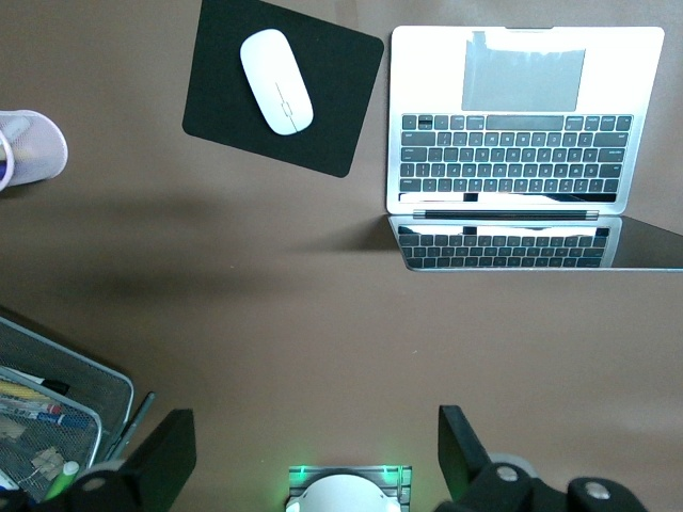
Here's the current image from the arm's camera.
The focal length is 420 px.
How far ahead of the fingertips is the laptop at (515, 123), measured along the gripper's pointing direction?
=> ~33.9cm
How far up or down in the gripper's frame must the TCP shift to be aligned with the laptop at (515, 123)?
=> up by 19.5cm
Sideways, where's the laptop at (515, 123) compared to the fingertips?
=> right by 21.1cm
